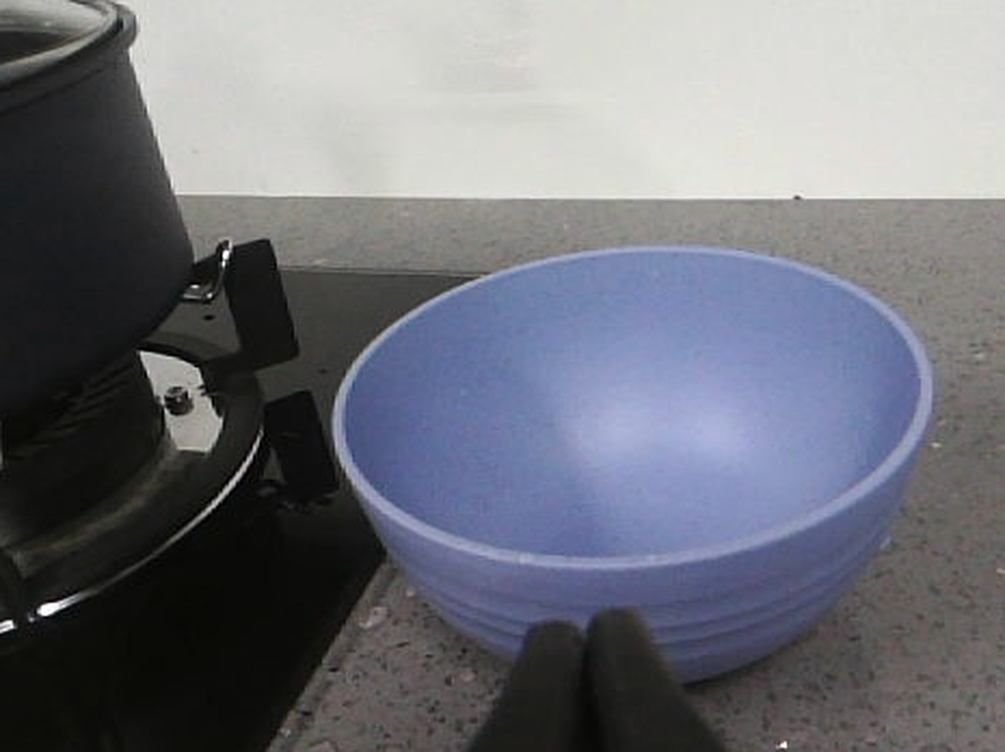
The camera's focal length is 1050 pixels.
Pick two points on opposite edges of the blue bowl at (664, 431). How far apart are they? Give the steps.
True size ≈ 13.4 cm
Edges: (336, 412), (901, 492)
Size in pixels = √((901 − 336)² + (492 − 412)²) = 571 px
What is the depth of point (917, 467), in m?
0.34
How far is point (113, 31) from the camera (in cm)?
29.9
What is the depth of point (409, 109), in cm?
56.2
